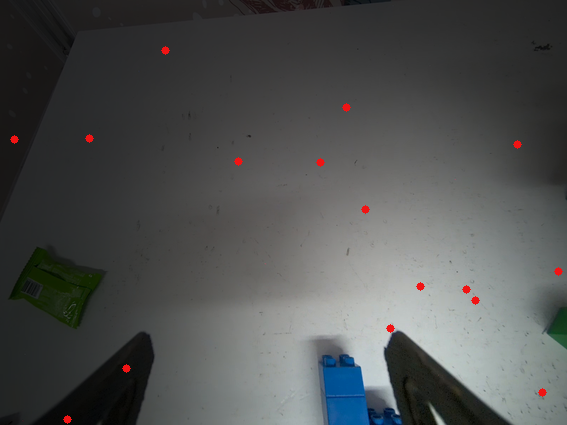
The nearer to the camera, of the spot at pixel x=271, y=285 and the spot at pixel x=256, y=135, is the spot at pixel x=271, y=285.
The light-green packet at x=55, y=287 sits 23.8 centimetres from the camera.
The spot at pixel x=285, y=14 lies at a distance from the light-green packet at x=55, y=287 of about 51.1 centimetres.
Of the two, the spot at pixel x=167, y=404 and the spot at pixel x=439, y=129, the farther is the spot at pixel x=439, y=129.
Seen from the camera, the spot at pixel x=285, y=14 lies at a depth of 42.4 centimetres.
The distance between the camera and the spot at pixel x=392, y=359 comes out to 9.5 centimetres.
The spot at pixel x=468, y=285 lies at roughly 26.0 centimetres from the camera.
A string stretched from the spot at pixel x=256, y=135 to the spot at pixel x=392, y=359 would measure 29.0 centimetres.
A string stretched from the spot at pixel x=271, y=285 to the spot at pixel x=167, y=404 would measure 13.9 centimetres.
